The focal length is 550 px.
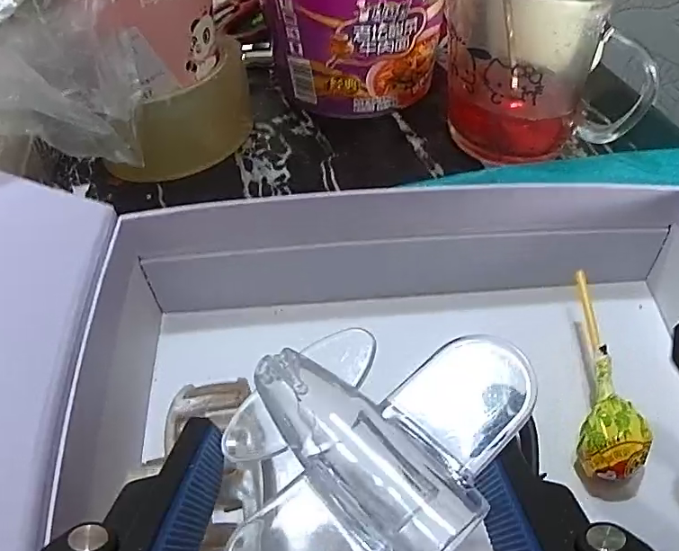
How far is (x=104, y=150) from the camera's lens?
22.8 cm

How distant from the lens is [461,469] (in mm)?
105

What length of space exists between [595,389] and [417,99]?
22.2 centimetres

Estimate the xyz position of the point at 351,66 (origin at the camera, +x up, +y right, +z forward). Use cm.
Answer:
(12.1, 0.7, 30.3)

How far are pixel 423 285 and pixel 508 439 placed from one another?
11.7 centimetres

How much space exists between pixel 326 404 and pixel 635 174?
235 millimetres

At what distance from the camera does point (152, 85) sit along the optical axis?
0.27 meters

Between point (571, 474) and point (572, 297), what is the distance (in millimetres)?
79

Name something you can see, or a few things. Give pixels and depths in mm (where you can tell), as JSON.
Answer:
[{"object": "purple noodle bowl", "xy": [353, 21], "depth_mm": 278}, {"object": "glass mug", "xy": [524, 48]}, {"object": "lollipop", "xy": [610, 434], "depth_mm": 157}, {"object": "white box", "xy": [659, 236], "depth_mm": 202}, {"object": "tape roll", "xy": [183, 119], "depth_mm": 287}, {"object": "clear plastic clip", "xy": [371, 461]}]

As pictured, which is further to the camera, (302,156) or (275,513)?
(302,156)

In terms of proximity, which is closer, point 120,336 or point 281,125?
point 120,336

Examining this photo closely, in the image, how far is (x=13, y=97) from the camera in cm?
17.9

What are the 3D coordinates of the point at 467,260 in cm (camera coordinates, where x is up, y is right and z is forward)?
(0.6, 4.9, 20.9)

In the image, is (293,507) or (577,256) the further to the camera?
(577,256)

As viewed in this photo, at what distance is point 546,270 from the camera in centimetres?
21.5

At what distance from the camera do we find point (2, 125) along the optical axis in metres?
0.19

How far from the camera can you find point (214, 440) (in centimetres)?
10.9

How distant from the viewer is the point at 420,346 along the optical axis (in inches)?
8.26
